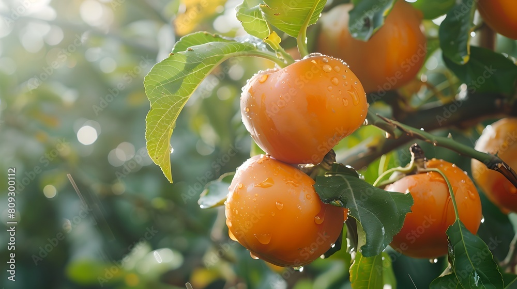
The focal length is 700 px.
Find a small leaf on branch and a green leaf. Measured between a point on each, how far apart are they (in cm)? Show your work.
Small leaf on branch: at (366, 207), depth ≈ 38.3 cm
Green leaf: at (181, 86), depth ≈ 40.0 cm
Difference across the image ≈ 12.3 cm
Depth difference = 40.0 - 38.3 = 1.7 cm
Distance = sqrt(difference across the image^2 + depth difference^2) = sqrt(12.3^2 + 1.7^2) = 12.4 cm
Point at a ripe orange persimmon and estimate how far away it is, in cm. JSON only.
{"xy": [303, 109], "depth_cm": 37.8}
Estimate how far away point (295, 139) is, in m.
0.38
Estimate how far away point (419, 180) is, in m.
0.42
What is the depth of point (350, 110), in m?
0.38
